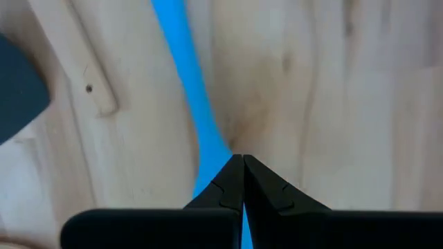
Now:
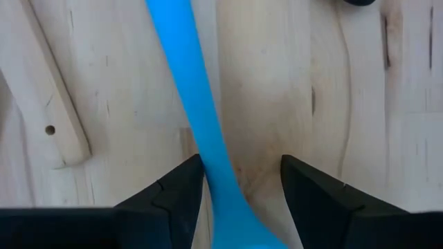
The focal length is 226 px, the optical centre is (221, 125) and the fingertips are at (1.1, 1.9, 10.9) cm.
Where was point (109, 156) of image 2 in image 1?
[131, 109]
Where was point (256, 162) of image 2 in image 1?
[240, 113]
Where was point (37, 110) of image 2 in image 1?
[79, 75]
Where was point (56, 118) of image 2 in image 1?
[92, 81]
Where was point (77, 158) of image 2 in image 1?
[110, 110]
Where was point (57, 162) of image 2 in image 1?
[96, 113]
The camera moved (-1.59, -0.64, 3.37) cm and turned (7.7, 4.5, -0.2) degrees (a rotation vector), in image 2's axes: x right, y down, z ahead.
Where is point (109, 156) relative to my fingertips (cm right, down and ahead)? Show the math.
Same point in image 1: (131, 109)
Lens distortion: small
Corrected for the turn = (131, 109) rotated by (-7.7, -4.5, 0.2) degrees = (110, 139)
Parallax in y = 139 - 156 = -17 px
Pixels from centre = 139 - 125 = 14 px
Depth = (focal length * move down - pixels from centre * move ahead) / parallax = (226 * (-0.64) - 14 * 3.37) / (-17) = (-144.64 - 47.18) / (-17) = -191.82 / (-17) = 11.3 cm
Right of the camera = (x - centre x) * depth / focal length = (109 - 221) * 11.3 / 226 = -5.6 cm
Down from the camera = (y - centre y) * depth / focal length = (156 - 125) * 11.3 / 226 = 1.6 cm
From the fingertips = (right, down, depth) - fingertips = (-5.6, 1.6, 11.3) - (1.1, 1.9, 10.9) = (-6.7, -0.3, 0.4) cm
Between the fingers? no
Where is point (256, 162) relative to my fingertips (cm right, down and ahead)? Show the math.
Same point in image 1: (240, 113)
Lens distortion: small
Corrected for the turn = (240, 113) rotated by (-7.7, -4.5, 0.2) degrees = (222, 143)
Parallax in x = 222 - 256 = -34 px
Pixels from centre = 222 - 221 = 1 px
Depth = (focal length * move right - pixels from centre * move ahead) / parallax = (226 * (-1.59) - 1 * 3.37) / (-34) = (-359.34 - 3.37) / (-34) = -362.71 / (-34) = 10.7 cm
Right of the camera = (x - centre x) * depth / focal length = (256 - 221) * 10.7 / 226 = 1.7 cm
Down from the camera = (y - centre y) * depth / focal length = (162 - 125) * 10.7 / 226 = 1.8 cm
From the fingertips = (right, down, depth) - fingertips = (1.7, 1.8, 10.7) - (1.1, 1.9, 10.9) = (0.6, -0.1, -0.2) cm
Between the fingers? yes
